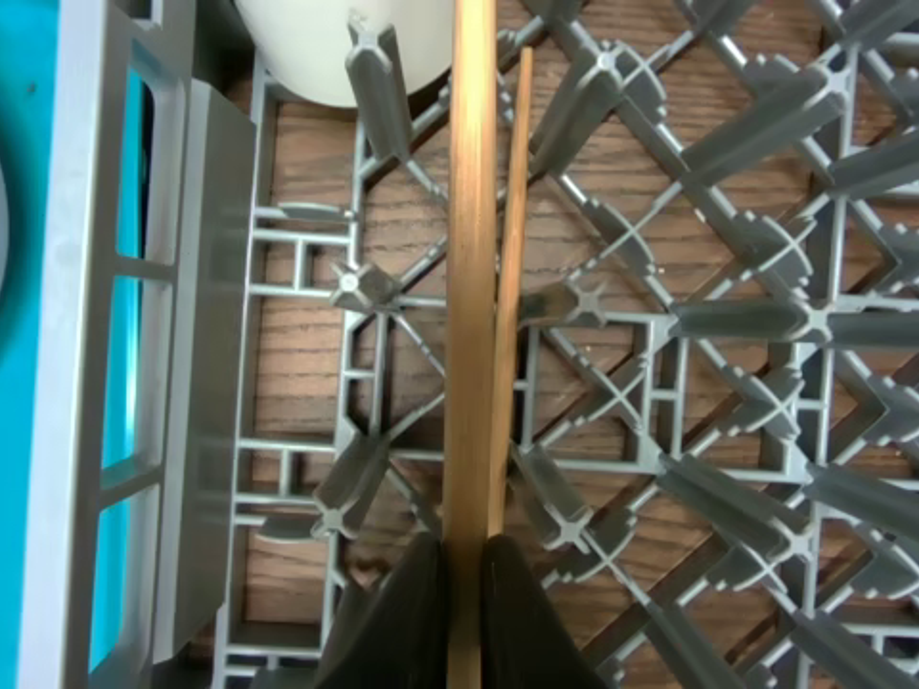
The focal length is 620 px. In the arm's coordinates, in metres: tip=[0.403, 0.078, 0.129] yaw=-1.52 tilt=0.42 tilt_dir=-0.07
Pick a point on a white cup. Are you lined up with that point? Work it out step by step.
White cup: at (311, 31)
Spot straight below the gripper: (444, 434)
Gap right in the picture ≈ -0.036 m
Gap up in the picture ≈ 0.114 m
Picture right, in the arm's axes = (cos(yaw), sin(yaw)) = (cos(-1.52), sin(-1.52)) = (0.051, -0.999)
Picture up, in the arm's axes = (-sin(yaw), cos(yaw)) = (0.999, 0.051)
Move = gap right × picture right + gap up × picture up = -0.036 × (0.051, -0.999) + 0.114 × (0.999, 0.051) = (0.112, 0.042) m
Goal = tip + move = (0.403, 0.078) + (0.112, 0.042) = (0.515, 0.120) m
Length of the move = √(0.112² + 0.042²) = 0.120 m
Lined up (within 0.02 m)? 0.120 ≥ 0.02, so no
